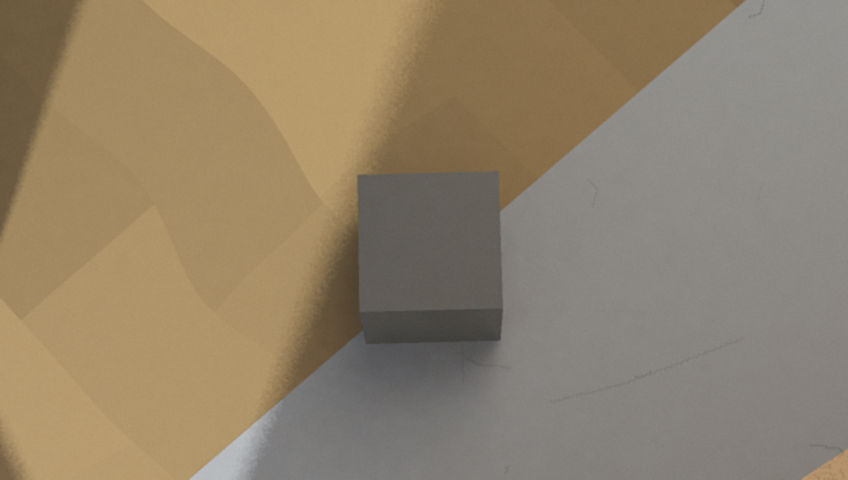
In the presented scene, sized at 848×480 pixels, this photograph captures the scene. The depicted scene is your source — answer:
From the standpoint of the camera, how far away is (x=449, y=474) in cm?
63.6

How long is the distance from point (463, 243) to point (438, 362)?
0.158ft

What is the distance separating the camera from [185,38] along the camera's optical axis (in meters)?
0.67

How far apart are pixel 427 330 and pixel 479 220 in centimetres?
3.9

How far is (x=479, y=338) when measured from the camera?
0.64m

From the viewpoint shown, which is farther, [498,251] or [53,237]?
[53,237]

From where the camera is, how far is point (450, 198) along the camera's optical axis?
2.023 feet

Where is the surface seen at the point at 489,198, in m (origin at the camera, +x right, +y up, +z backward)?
(0.019, 0.012, -0.616)

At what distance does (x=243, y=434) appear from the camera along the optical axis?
0.64 meters

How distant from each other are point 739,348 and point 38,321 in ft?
0.69

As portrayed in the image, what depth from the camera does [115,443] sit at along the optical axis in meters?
0.64

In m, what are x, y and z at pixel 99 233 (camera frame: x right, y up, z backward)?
(-0.098, 0.002, -0.658)

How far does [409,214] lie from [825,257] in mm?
130

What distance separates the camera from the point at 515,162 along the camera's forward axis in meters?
0.66

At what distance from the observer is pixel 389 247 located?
61.3cm

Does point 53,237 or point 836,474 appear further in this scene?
point 53,237
